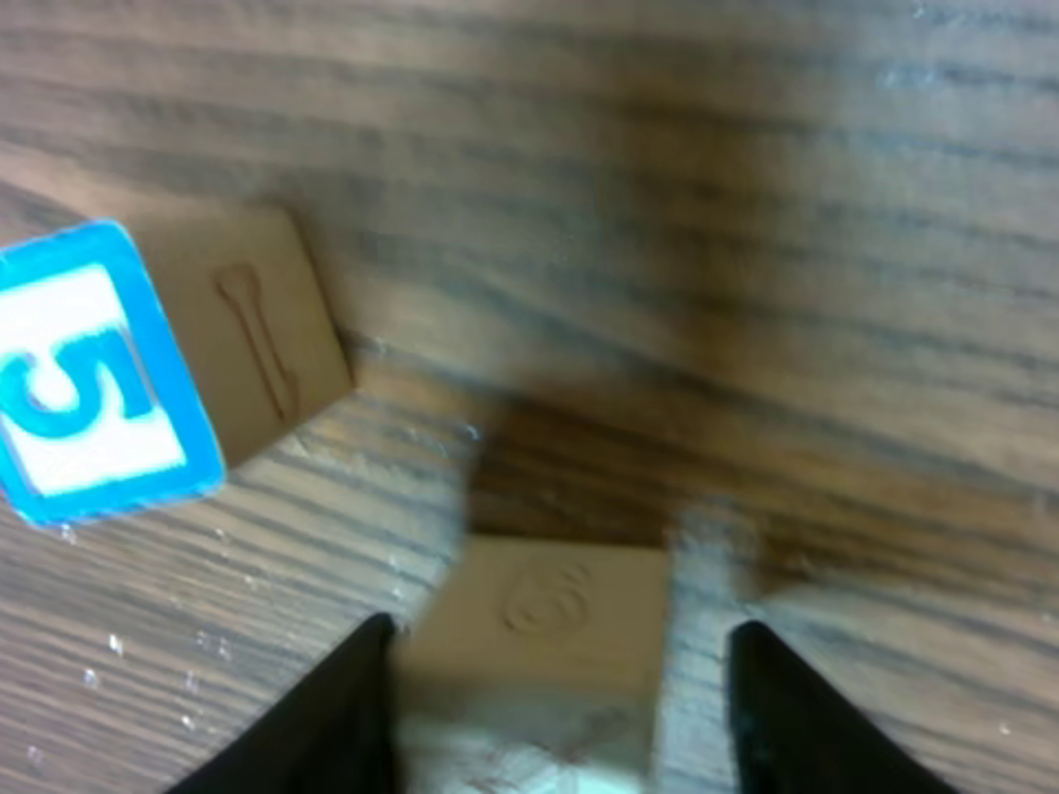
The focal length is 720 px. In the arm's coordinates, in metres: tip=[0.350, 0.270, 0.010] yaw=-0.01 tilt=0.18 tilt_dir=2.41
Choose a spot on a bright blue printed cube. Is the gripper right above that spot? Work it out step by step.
Bright blue printed cube: pixel (45, 323)
Spot straight below the gripper: (583, 656)
Offset right in the image ≈ -0.057 m
Offset up in the image ≈ 0.045 m
Image right, in the arm's axes = (cos(yaw), sin(yaw)) = (cos(-0.01), sin(-0.01)) = (1.000, -0.010)
Image up, in the arm's axes = (-sin(yaw), cos(yaw)) = (0.010, 1.000)
Move = offset right × image right + offset up × image up = -0.057 × (1.000, -0.010) + 0.045 × (0.010, 1.000) = (-0.057, 0.046) m
New position = tip + move = (0.350, 0.270) + (-0.057, 0.046) = (0.293, 0.316) m
Distance to move = √((-0.057)² + 0.046²) = 0.073 m
Lined up (within 0.02 m)? 0.073 ≥ 0.02, so no
